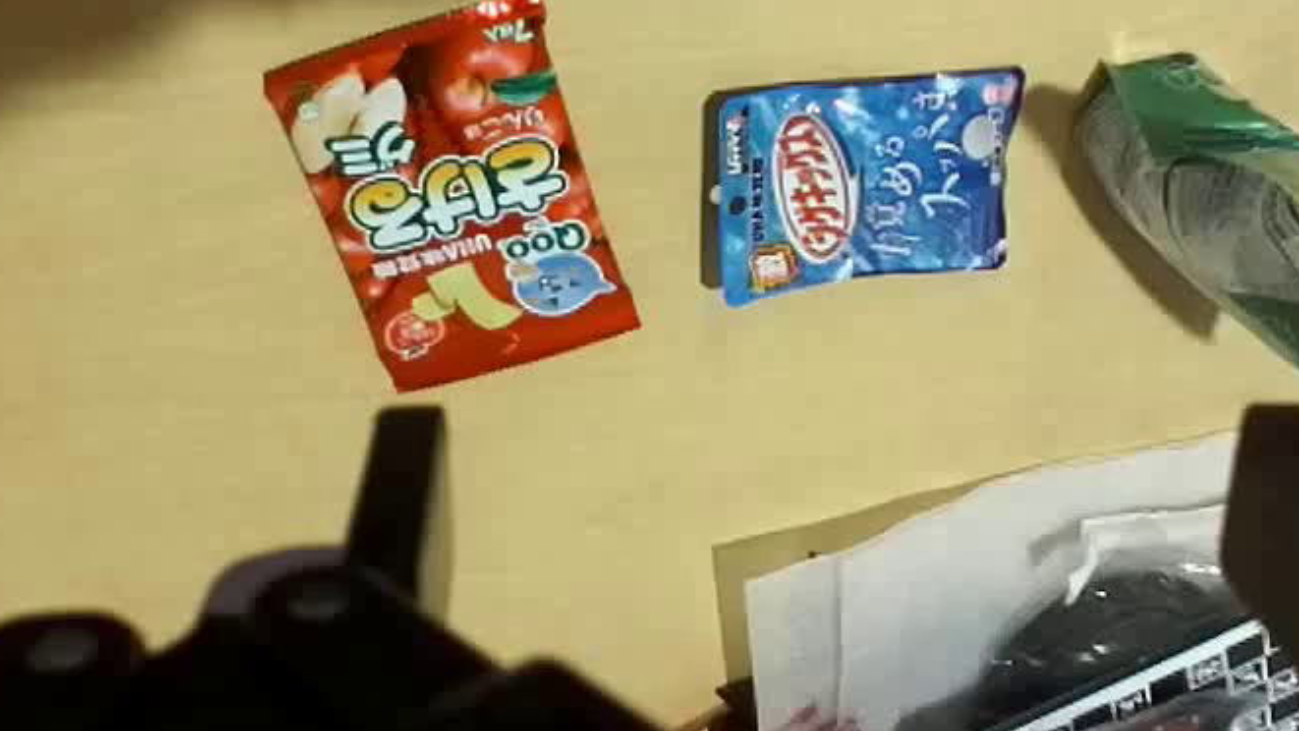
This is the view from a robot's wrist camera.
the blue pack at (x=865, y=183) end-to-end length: 0.116 meters
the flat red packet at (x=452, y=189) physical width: 0.097 meters
